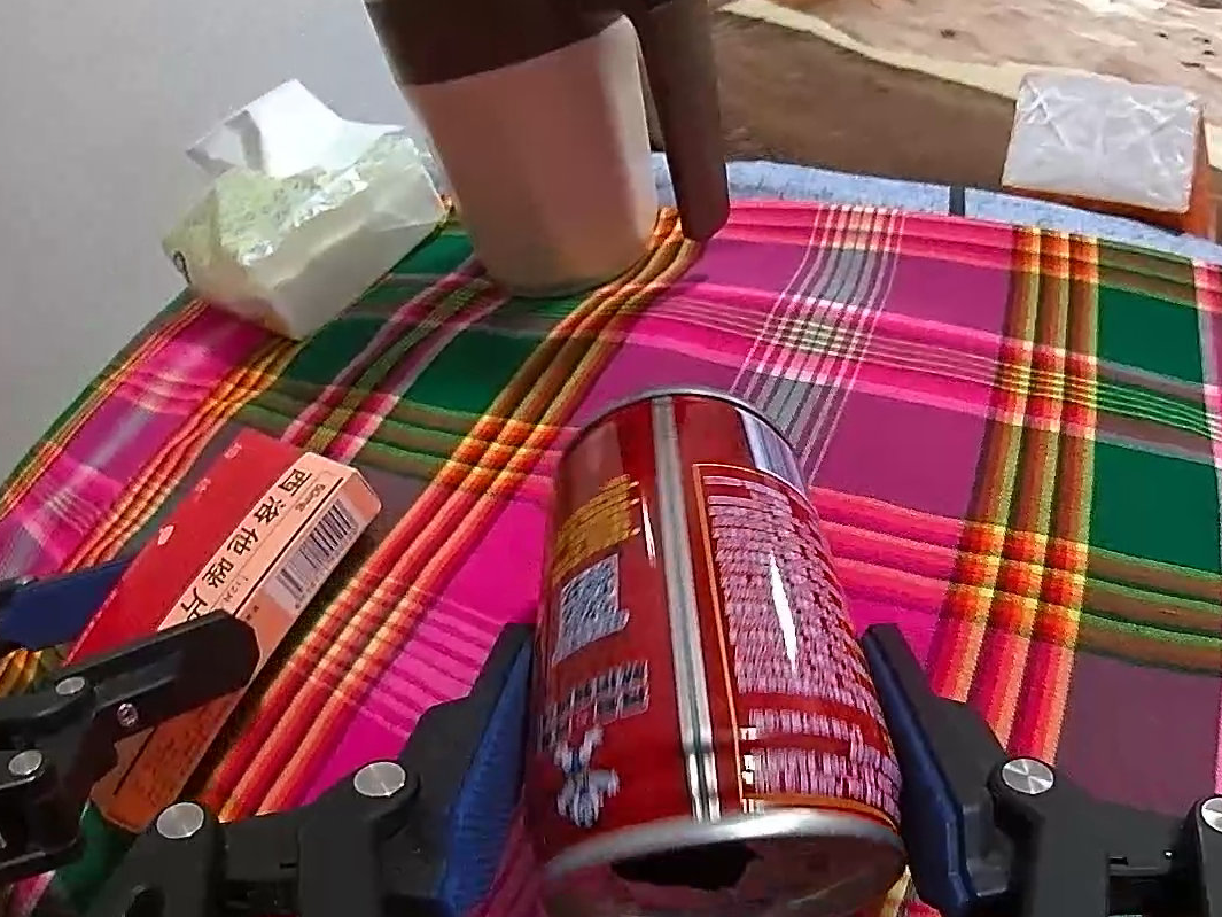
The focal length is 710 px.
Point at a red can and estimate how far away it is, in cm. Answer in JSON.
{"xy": [711, 779], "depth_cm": 7.5}
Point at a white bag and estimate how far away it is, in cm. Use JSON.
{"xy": [317, 200], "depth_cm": 24.8}
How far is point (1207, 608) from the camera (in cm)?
12.7
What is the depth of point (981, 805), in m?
0.072
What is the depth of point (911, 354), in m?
0.198
